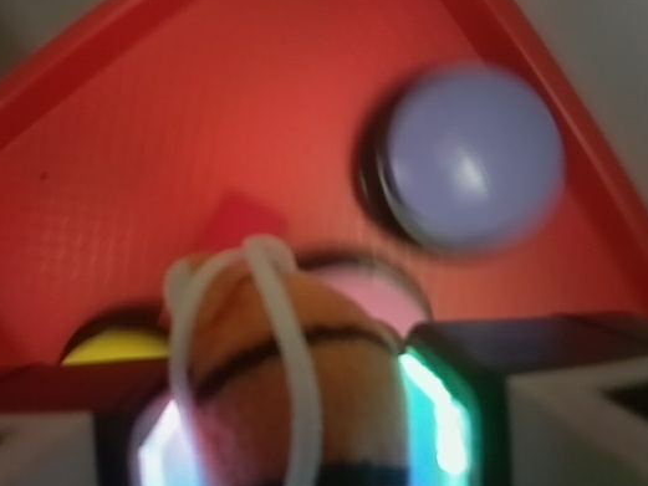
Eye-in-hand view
Is pixel (179, 127) more in the foreground than pixel (406, 169)? Reply YES or NO. -> NO
Give the depth of pixel (131, 18) relative to the camera. -> Roughly 16.8 centimetres from the viewpoint.
Please report the distance between the lens and pixel (384, 83). -> Roughly 18.1 centimetres from the viewpoint.
I need the actual distance from pixel (179, 127) to pixel (384, 83), not the on-screen one. -> 9.3 centimetres
If I'm looking through this camera, how far away is pixel (24, 8)? -> That's 17.3 centimetres.
